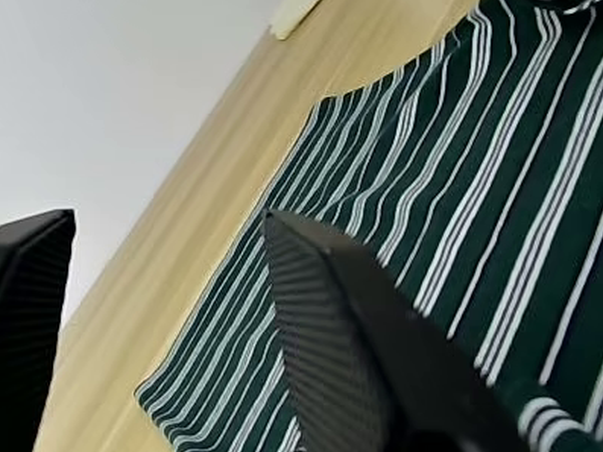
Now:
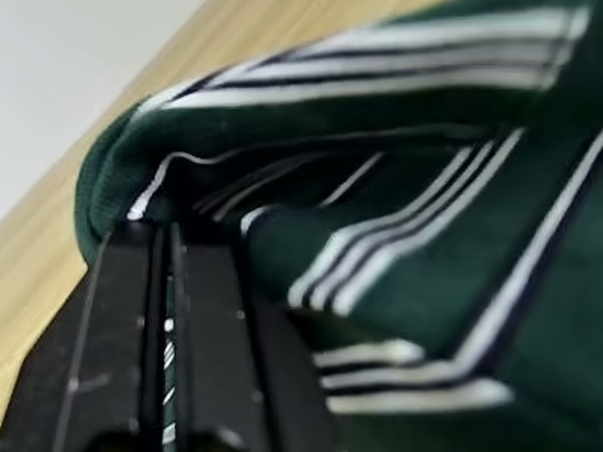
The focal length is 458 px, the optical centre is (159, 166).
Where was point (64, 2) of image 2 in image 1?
[95, 116]
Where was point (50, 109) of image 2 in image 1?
[93, 219]
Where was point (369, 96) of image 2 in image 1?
moved
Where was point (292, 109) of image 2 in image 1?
moved
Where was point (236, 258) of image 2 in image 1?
on the gripper
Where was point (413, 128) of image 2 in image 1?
moved
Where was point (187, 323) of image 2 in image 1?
on the gripper
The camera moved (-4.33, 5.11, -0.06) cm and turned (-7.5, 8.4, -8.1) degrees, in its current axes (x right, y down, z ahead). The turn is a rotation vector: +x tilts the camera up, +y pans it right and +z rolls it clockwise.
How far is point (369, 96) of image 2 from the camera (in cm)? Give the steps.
Same point in image 1: it moved, so can't triangulate
Depth ≈ 7.3 cm
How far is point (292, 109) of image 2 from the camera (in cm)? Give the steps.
Same point in image 1: it moved, so can't triangulate
Depth ≈ 7.5 cm
